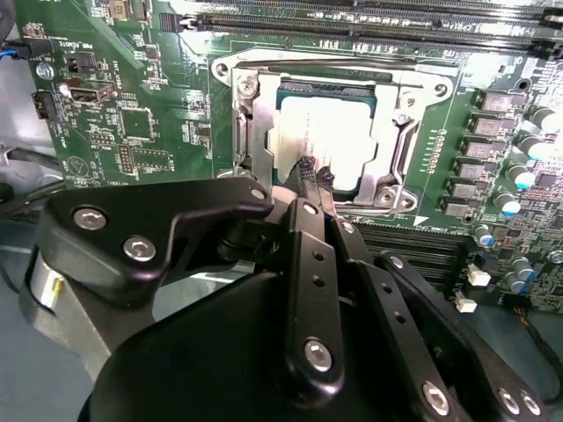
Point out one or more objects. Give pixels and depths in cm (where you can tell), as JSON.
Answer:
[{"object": "thin wire locking lever", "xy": [404, 149]}, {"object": "silvery cpu cover", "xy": [248, 120], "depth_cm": 15.9}]

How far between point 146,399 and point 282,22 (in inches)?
5.40

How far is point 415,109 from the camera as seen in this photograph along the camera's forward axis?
0.15 metres

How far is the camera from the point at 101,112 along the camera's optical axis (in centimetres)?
17.4

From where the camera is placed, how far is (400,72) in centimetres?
14.3

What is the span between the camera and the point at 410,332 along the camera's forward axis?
0.261 feet

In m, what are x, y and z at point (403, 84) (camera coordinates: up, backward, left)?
(0.052, -0.144, -0.051)

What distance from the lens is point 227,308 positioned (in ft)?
0.24

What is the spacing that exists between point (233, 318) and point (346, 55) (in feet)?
0.39

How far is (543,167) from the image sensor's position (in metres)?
0.16

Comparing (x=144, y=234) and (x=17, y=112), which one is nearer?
(x=144, y=234)

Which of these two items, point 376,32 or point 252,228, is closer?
point 252,228

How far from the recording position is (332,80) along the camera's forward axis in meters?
0.15

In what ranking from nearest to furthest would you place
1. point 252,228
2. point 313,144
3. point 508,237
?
point 252,228 → point 313,144 → point 508,237

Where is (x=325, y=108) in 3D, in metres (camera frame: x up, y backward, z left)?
(0.043, -0.148, -0.019)

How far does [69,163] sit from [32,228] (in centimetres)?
8.2

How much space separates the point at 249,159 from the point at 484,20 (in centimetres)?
11.1

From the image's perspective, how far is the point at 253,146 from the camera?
164 mm
